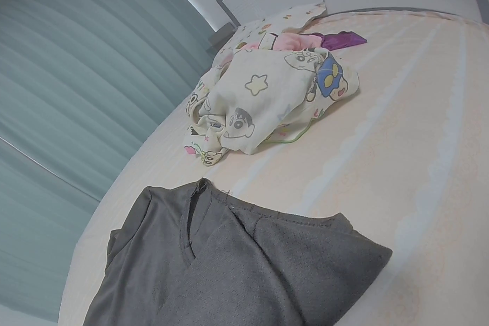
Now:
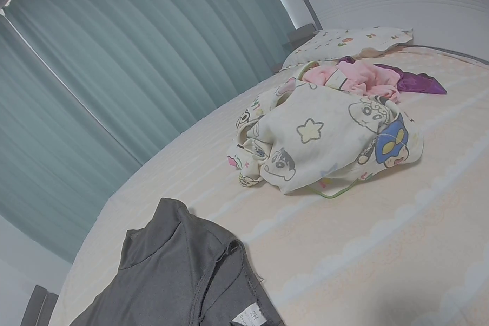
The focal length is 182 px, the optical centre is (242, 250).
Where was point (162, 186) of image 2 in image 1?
[127, 205]
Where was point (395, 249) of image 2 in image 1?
[368, 152]
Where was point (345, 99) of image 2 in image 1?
[280, 54]
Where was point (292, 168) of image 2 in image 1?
[250, 124]
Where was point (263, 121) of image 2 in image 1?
[211, 92]
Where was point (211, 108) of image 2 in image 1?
[154, 126]
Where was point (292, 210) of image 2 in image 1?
[262, 162]
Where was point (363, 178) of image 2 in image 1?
[316, 116]
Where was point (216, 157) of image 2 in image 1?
[173, 157]
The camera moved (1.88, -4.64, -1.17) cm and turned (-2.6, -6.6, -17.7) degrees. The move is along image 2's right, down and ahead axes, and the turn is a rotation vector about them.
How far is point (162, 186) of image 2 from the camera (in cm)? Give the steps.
Match in image 1: (127, 205)
Lens distortion: too large to triangulate
Depth ≈ 47.9 cm
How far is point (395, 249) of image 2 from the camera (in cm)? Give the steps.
Match in image 1: (368, 152)
Lens distortion: too large to triangulate
Depth ≈ 11.3 cm
